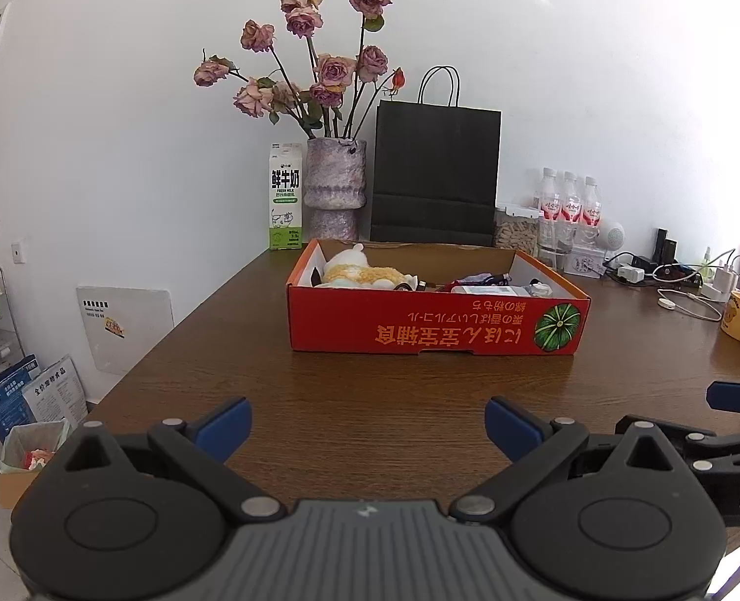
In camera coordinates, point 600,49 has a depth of 24.9 in.
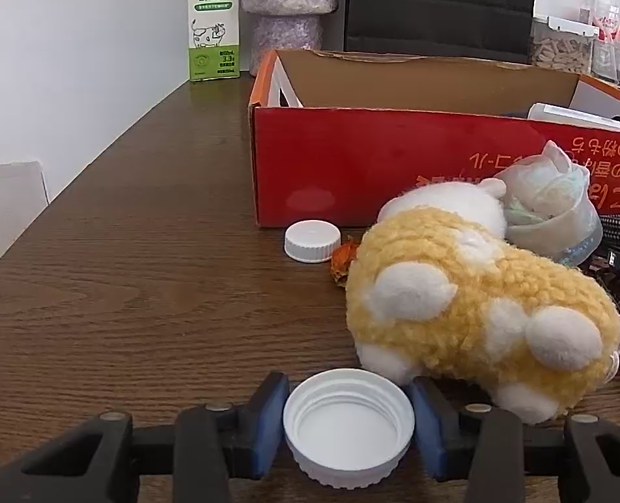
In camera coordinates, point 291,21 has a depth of 23.4 in.
